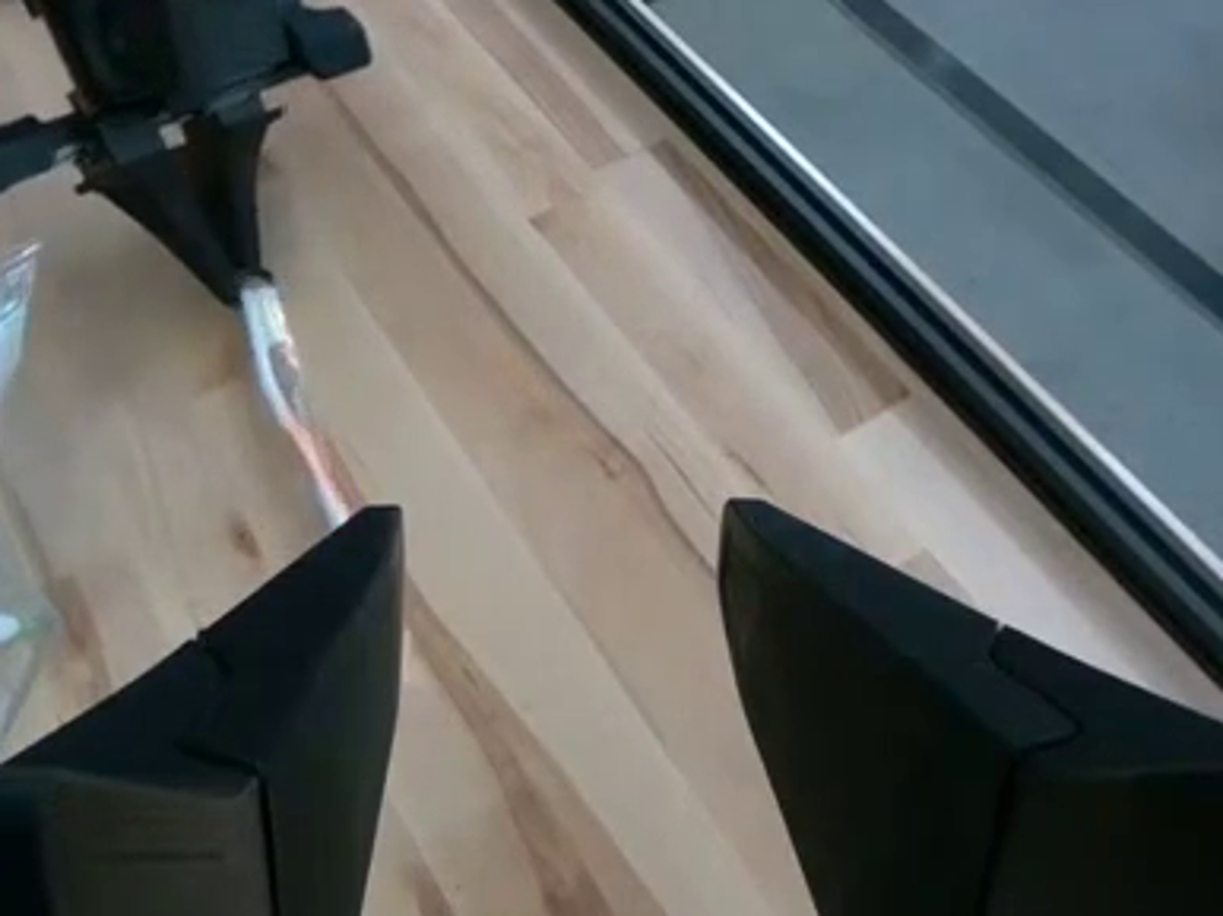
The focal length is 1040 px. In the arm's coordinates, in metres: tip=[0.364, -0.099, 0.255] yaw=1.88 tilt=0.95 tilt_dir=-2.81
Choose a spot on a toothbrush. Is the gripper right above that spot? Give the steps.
Toothbrush: pixel (293, 416)
Spot straight below the gripper: (543, 907)
Error right in the image: about -0.095 m
Error up in the image: about 0.178 m
Image right, in the arm's axes = (cos(yaw), sin(yaw)) = (cos(1.88), sin(1.88)) = (-0.304, 0.953)
Image up, in the arm's axes = (-sin(yaw), cos(yaw)) = (-0.953, -0.304)
Move = error right * image right + error up * image up = -0.095 * (-0.304, 0.953) + 0.178 * (-0.953, -0.304) = (-0.141, -0.145) m
Goal = tip + move = (0.364, -0.099) + (-0.141, -0.145) = (0.223, -0.244) m
Length of the move = sqrt((-0.141)^2 + (-0.145)^2) = 0.202 m
Lined up (within 0.02 m)? 0.202 >= 0.02, so no
